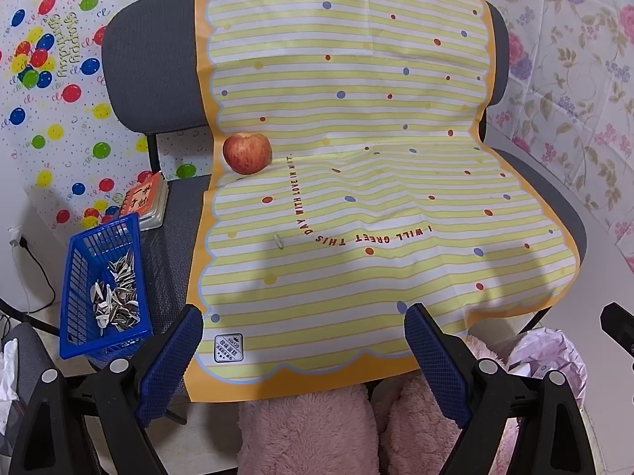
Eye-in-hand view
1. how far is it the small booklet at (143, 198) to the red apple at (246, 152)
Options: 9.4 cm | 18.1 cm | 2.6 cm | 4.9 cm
18.1 cm
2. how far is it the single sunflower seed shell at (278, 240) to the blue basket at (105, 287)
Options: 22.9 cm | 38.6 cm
22.9 cm
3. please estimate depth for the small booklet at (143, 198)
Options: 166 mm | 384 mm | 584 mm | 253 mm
384 mm
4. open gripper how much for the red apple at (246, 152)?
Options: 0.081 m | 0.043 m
0.081 m
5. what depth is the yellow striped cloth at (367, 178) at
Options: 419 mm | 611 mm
419 mm
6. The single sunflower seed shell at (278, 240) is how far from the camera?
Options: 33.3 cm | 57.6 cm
33.3 cm
